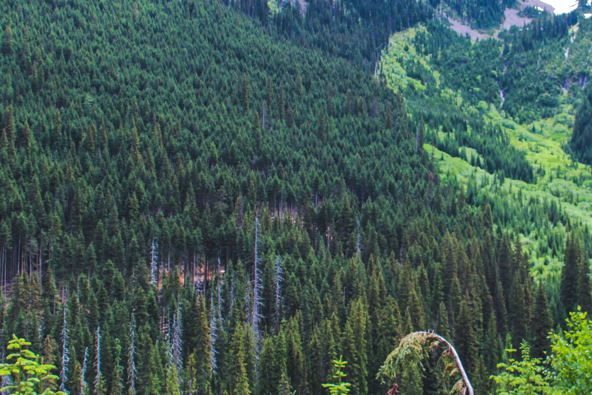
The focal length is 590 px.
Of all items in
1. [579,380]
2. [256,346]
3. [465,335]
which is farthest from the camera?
[256,346]

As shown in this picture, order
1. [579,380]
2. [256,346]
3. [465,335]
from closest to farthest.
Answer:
[579,380]
[465,335]
[256,346]

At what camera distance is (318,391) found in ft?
223

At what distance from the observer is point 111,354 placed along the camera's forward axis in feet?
255

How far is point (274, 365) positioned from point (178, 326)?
2042cm

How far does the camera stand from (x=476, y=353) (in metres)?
67.1

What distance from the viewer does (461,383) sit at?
36.6 ft

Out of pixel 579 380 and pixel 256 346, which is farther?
pixel 256 346

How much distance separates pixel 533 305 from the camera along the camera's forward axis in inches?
2908

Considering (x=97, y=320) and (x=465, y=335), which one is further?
(x=97, y=320)

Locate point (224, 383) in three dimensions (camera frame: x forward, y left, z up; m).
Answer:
(69.63, 7.38, -20.80)

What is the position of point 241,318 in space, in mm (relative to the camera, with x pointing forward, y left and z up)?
(80995, 6491, -15969)

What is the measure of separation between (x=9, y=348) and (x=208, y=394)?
5389cm

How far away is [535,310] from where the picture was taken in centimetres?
7329

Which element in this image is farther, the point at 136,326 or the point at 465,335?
the point at 136,326

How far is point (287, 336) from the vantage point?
7053cm

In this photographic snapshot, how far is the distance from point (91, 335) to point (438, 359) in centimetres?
5007

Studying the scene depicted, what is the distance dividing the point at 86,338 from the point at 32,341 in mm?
7350

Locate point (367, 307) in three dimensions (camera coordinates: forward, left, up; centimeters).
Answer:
(7549, -950, -1409)

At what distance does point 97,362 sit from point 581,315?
6690 centimetres

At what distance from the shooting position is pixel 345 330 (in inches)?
2686

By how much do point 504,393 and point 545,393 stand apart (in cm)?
399

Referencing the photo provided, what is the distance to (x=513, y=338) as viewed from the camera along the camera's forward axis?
2938 inches
